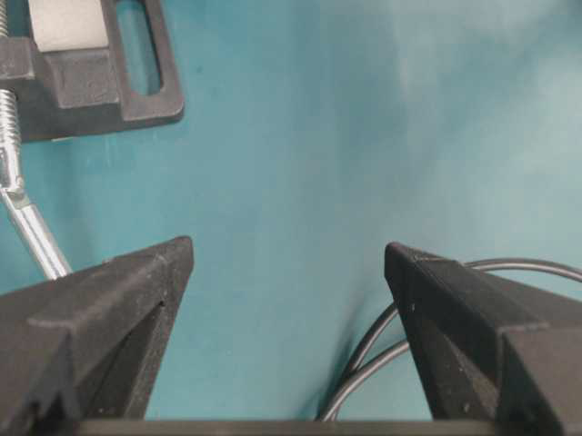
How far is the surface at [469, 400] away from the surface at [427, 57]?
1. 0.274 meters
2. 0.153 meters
1
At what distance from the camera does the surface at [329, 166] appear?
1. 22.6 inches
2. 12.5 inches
2
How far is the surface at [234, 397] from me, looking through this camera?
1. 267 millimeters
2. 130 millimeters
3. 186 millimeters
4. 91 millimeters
1
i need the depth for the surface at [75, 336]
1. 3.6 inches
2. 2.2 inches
1
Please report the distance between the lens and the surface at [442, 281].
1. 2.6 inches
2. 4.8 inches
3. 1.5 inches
2
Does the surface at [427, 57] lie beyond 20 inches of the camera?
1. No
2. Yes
1
